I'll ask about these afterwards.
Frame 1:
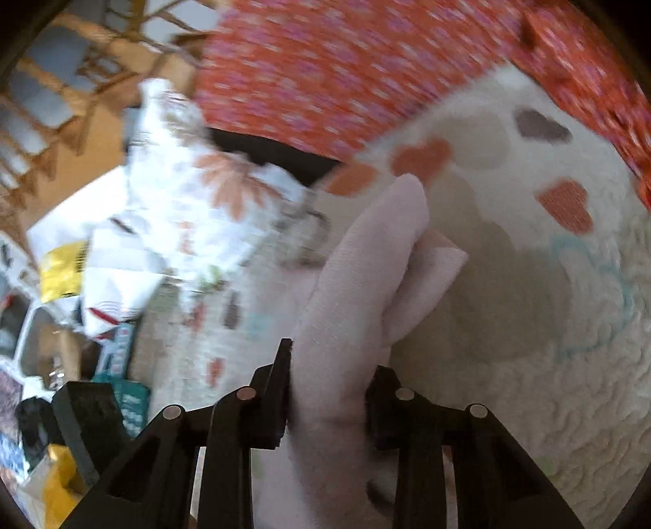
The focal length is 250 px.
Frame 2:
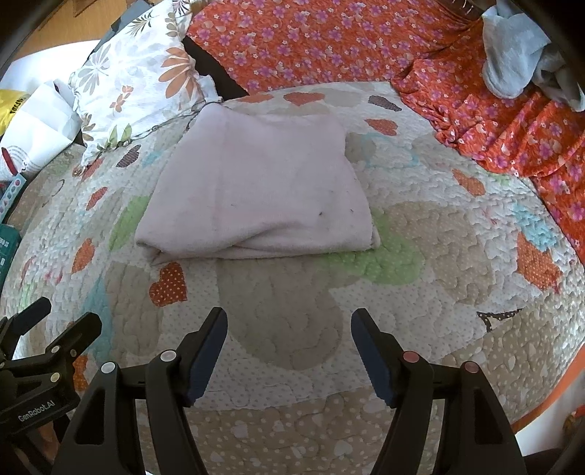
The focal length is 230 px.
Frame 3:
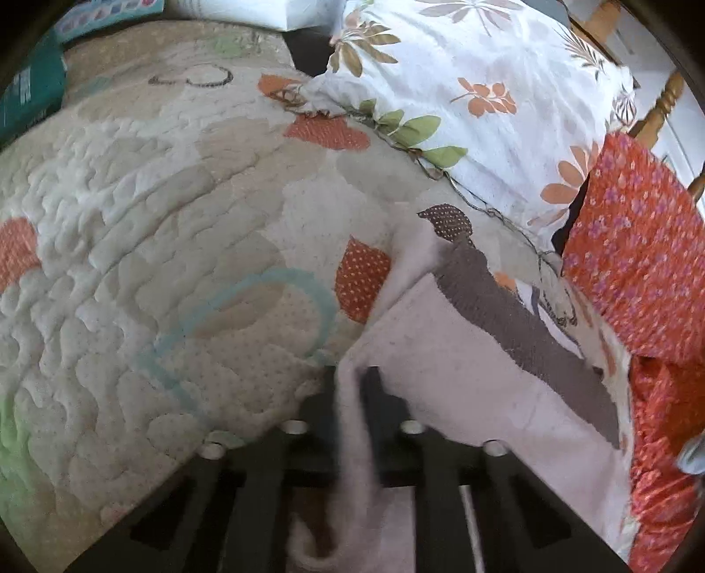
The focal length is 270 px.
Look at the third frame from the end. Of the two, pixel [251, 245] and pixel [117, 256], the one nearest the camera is pixel [251, 245].
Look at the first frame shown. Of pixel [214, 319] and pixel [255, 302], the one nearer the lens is pixel [255, 302].
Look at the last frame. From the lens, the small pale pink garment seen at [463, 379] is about 5.5 inches away.
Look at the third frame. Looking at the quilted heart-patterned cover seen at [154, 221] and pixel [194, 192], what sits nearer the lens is the quilted heart-patterned cover seen at [154, 221].
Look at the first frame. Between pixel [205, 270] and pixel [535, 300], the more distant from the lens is pixel [205, 270].
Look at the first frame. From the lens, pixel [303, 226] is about 14.9 inches away.
